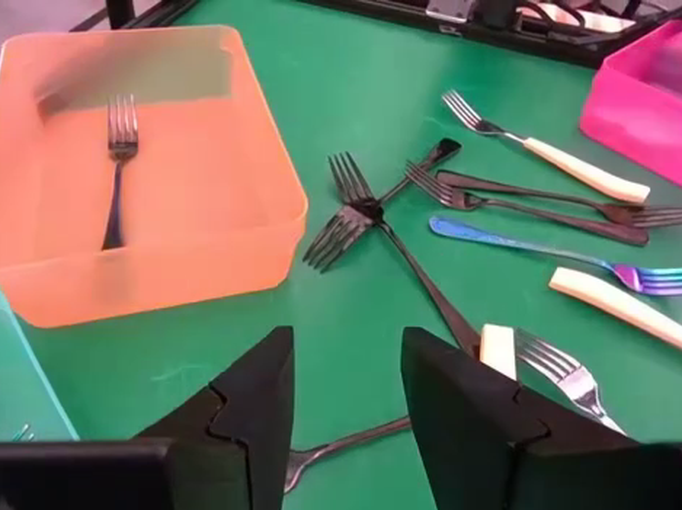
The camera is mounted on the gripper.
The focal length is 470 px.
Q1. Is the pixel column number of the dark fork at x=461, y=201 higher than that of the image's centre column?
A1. Yes.

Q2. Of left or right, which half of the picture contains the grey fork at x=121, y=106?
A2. Left.

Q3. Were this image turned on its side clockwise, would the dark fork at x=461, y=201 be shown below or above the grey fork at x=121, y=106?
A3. Below.

